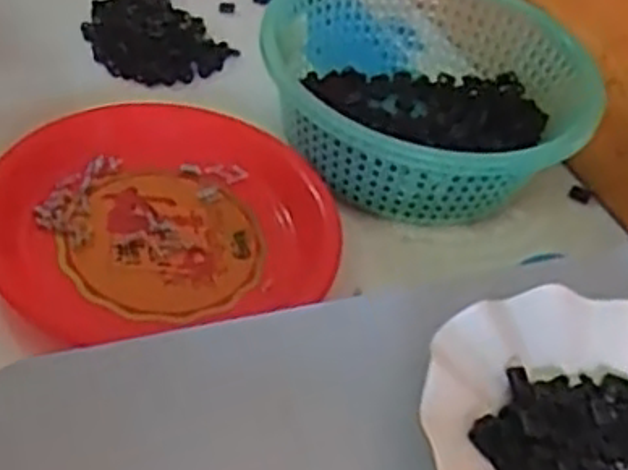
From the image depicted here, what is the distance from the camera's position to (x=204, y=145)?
0.65m

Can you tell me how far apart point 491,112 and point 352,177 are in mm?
149

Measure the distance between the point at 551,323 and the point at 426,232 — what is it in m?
0.17

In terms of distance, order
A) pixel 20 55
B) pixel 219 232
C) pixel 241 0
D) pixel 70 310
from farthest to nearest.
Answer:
pixel 241 0 > pixel 20 55 > pixel 219 232 > pixel 70 310

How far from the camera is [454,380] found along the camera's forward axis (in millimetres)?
465

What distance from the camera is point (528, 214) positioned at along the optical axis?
0.69m

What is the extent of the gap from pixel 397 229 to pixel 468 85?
16.4 cm

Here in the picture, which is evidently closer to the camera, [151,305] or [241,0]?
[151,305]

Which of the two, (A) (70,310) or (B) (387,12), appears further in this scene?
(B) (387,12)

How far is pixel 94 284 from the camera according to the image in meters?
0.58

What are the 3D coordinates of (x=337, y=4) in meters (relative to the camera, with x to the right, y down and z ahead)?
(0.018, -0.179, 0.719)

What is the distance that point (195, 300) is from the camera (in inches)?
22.62

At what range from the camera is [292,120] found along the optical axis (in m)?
0.64

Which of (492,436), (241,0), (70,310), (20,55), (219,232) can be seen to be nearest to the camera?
(492,436)

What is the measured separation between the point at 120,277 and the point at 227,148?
12.8cm

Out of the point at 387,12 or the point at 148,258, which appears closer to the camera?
the point at 148,258

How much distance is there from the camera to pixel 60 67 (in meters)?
0.73

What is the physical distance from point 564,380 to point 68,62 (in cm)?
44.8

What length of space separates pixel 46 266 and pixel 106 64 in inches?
8.40

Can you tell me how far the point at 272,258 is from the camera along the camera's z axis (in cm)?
61.3

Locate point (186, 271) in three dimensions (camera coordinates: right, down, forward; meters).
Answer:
(-0.080, 0.023, 0.588)

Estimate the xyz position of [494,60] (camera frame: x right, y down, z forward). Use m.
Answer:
(0.141, -0.137, 0.745)

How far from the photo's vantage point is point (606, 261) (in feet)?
1.89
